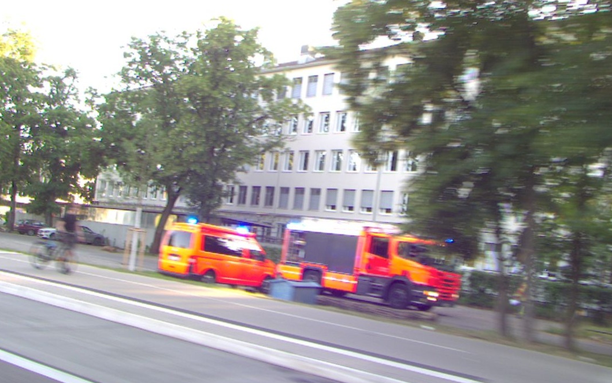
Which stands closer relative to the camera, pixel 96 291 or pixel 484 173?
pixel 96 291

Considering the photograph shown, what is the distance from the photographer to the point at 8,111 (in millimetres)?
59008

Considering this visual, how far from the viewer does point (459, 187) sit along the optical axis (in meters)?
15.5

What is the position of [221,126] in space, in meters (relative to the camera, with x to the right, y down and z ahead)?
(-5.88, -4.24, 40.30)

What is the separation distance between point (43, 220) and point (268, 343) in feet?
193

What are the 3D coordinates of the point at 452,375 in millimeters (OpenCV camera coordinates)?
(2044, 2450, 7761)

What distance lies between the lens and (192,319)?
384 inches

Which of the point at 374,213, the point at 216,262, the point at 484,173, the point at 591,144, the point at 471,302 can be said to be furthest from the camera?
the point at 374,213

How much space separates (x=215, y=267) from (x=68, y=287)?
25.2 ft

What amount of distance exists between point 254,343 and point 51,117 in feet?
175

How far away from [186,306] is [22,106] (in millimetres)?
54133

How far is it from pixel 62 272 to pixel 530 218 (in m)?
11.5

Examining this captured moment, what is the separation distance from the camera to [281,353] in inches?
316

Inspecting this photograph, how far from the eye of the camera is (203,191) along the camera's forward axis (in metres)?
38.8

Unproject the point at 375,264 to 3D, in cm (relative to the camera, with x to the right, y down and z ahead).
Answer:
(271, 273, 2202)

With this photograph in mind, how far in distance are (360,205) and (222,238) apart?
27.7 metres

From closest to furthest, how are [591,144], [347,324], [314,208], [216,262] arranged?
[591,144], [347,324], [216,262], [314,208]

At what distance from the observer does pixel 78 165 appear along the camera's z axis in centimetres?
5714

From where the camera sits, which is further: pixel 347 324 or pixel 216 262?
pixel 216 262

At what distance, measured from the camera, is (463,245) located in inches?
623

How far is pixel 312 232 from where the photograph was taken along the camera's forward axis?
2487cm

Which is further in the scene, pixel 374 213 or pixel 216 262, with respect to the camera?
pixel 374 213

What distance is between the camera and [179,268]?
19.0m
